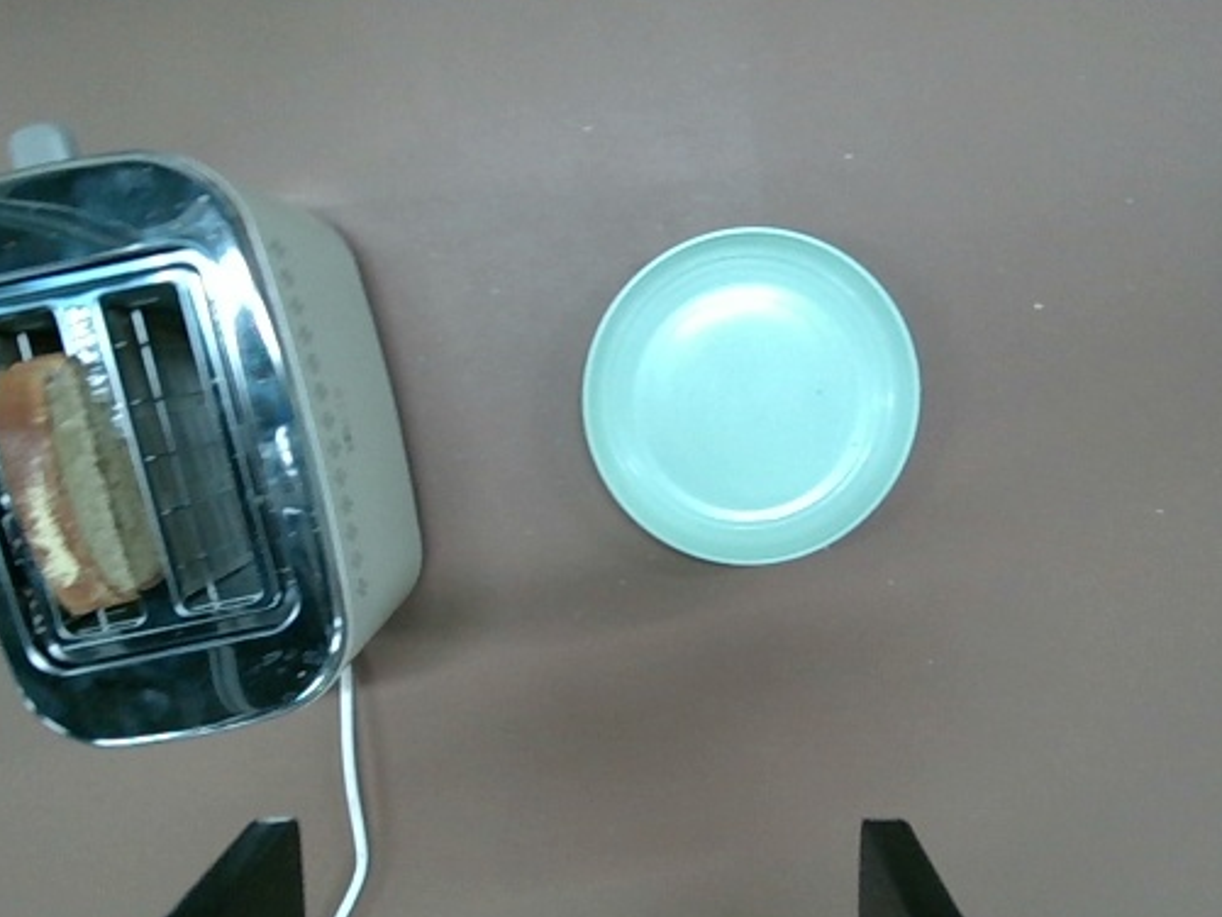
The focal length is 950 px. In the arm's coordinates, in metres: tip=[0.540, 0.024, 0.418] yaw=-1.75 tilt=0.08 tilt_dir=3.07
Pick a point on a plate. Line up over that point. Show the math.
Plate: at (752, 362)
Going straight down, the gripper lands at: (621, 473)
Gap right in the image ~ 0.080 m
Gap up in the image ~ 0.065 m
Image right, in the arm's axes = (cos(yaw), sin(yaw)) = (cos(-1.75), sin(-1.75)) = (-0.178, -0.984)
Image up, in the arm's axes = (-sin(yaw), cos(yaw)) = (0.984, -0.178)
Move = gap right * image right + gap up * image up = 0.080 * (-0.178, -0.984) + 0.065 * (0.984, -0.178) = (0.050, -0.090) m
New position = tip + move = (0.540, 0.024) + (0.050, -0.090) = (0.590, -0.066) m
Distance to move = sqrt(0.050**2 + (-0.090)**2) = 0.103 m
Lined up already (within 0.02 m)? 0.103 >= 0.02, so no
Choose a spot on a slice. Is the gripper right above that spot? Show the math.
Slice: at (69, 476)
Going straight down, the gripper lands at: (621, 473)
Gap right in the image ~ -0.208 m
Gap up in the image ~ 0.037 m
Image right, in the arm's axes = (cos(yaw), sin(yaw)) = (cos(-1.75), sin(-1.75)) = (-0.178, -0.984)
Image up, in the arm's axes = (-sin(yaw), cos(yaw)) = (0.984, -0.178)
Move = gap right * image right + gap up * image up = -0.208 * (-0.178, -0.984) + 0.037 * (0.984, -0.178) = (0.073, 0.198) m
New position = tip + move = (0.540, 0.024) + (0.073, 0.198) = (0.613, 0.222) m
Distance to move = sqrt(0.073**2 + 0.198**2) = 0.211 m
Lined up (within 0.02 m)? 0.211 >= 0.02, so no
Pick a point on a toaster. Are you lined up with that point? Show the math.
Toaster: at (210, 310)
Going straight down, the gripper lands at: (621, 473)
Gap right in the image ~ -0.165 m
Gap up in the image ~ 0.098 m
Image right, in the arm's axes = (cos(yaw), sin(yaw)) = (cos(-1.75), sin(-1.75)) = (-0.178, -0.984)
Image up, in the arm's axes = (-sin(yaw), cos(yaw)) = (0.984, -0.178)
Move = gap right * image right + gap up * image up = -0.165 * (-0.178, -0.984) + 0.098 * (0.984, -0.178) = (0.126, 0.145) m
New position = tip + move = (0.540, 0.024) + (0.126, 0.145) = (0.666, 0.169) m
Distance to move = sqrt(0.126**2 + 0.145**2) = 0.192 m
Lined up (within 0.02 m)? 0.192 >= 0.02, so no
